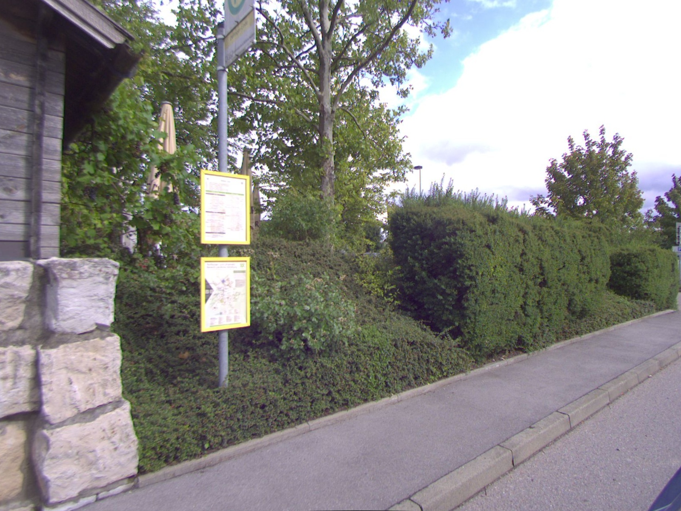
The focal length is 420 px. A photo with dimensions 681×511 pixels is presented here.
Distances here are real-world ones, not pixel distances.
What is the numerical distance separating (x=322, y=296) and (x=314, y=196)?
85.9 inches

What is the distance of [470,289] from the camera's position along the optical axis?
4534 mm

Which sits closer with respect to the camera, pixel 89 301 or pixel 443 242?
pixel 89 301

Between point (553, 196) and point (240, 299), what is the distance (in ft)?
69.7

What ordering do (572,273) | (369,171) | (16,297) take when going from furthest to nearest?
(369,171) → (572,273) → (16,297)

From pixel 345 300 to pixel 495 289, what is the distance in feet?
6.12

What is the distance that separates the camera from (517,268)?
5.39 m

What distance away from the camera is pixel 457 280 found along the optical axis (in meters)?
4.69

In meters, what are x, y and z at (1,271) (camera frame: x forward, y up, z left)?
(2.25, -0.08, 1.72)

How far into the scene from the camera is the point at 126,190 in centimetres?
407

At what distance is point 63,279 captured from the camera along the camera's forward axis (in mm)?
2304

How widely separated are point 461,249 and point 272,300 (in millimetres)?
2061

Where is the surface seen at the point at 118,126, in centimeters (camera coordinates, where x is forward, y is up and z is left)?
(365, 105, 186)

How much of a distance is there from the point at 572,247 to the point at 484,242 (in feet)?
8.05

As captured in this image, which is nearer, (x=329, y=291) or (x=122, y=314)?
(x=122, y=314)

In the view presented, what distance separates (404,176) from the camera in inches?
505

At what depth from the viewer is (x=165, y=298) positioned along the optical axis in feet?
11.0

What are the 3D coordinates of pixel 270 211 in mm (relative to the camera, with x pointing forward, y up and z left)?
(5827, 582, 944)

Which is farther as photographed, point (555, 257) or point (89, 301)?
point (555, 257)

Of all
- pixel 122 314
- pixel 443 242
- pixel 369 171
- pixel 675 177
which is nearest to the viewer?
pixel 122 314

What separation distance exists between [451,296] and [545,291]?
183 cm

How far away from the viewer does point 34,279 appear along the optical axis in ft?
7.69

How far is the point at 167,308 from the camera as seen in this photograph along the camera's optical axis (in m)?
3.48
